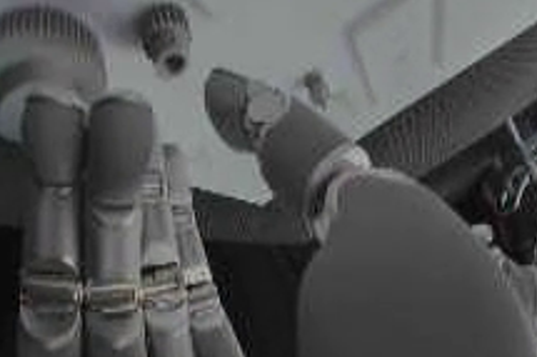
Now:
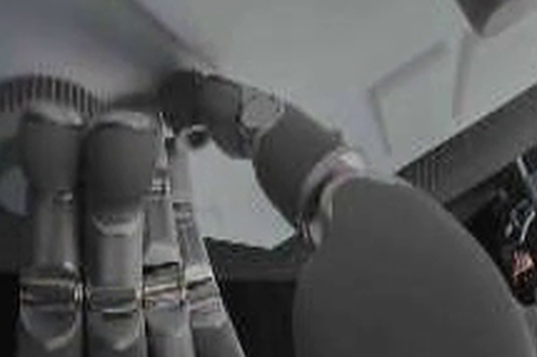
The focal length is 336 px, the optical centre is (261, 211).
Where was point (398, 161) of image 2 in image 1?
[383, 111]
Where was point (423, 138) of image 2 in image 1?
[406, 85]
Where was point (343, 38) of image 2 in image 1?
out of view
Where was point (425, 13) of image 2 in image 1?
out of view
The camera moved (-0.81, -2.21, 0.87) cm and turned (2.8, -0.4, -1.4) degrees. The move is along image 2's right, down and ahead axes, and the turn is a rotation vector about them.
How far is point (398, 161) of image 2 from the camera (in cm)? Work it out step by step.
Match in image 1: (383, 111)
Lens distortion: too large to triangulate
Estimated depth ≈ 30.3 cm
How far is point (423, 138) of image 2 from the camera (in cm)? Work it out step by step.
Match in image 1: (406, 85)
Lens distortion: too large to triangulate
Estimated depth ≈ 27.1 cm
